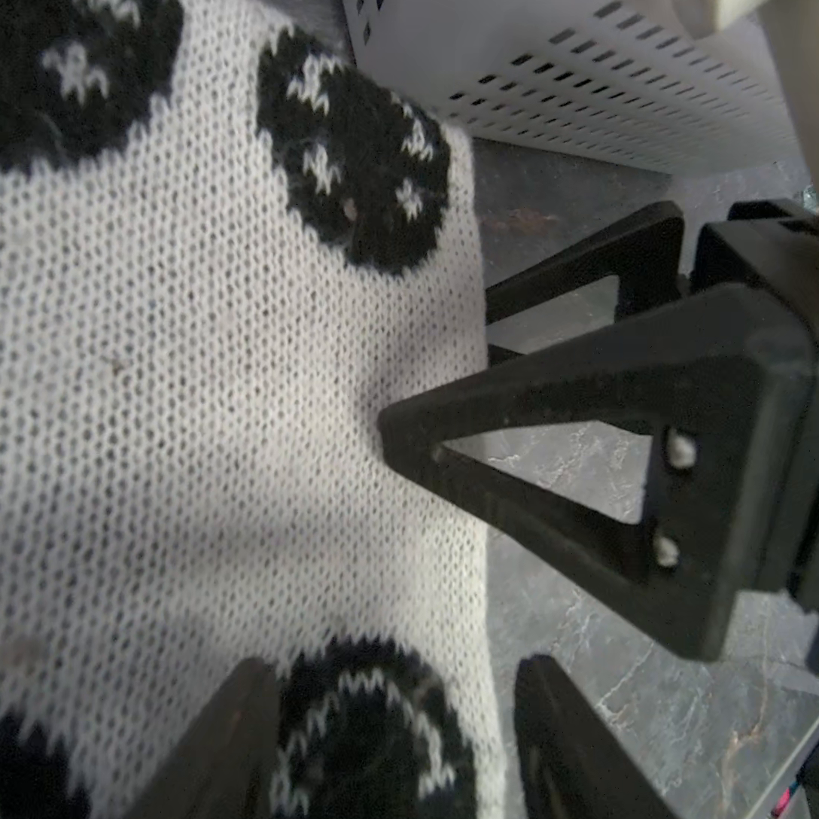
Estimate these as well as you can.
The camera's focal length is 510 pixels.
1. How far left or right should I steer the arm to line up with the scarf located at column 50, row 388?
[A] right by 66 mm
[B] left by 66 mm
B
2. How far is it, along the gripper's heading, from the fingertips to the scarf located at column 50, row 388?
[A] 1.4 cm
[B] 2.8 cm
B
